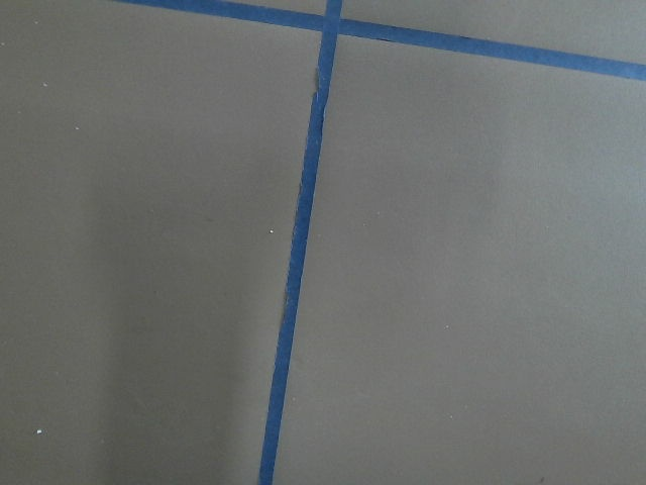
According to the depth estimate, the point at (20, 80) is 29.7 cm from the camera.
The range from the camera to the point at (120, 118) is 30.1 cm.
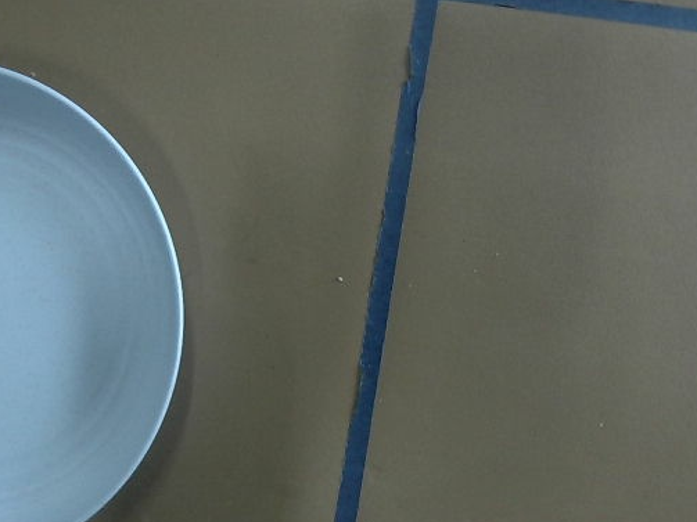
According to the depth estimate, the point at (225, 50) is 29.7 cm from the camera.
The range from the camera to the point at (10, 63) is 29.7 cm.
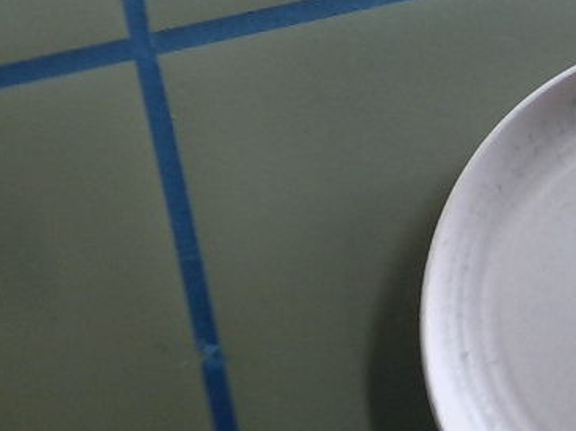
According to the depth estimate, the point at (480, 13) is 31.6 cm from the camera.
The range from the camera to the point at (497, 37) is 31.6 cm.
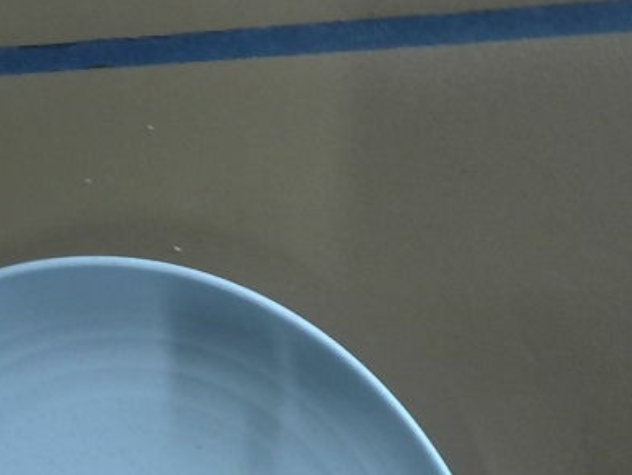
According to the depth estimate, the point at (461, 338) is 21.0 cm from the camera.
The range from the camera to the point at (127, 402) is 21.8 cm.
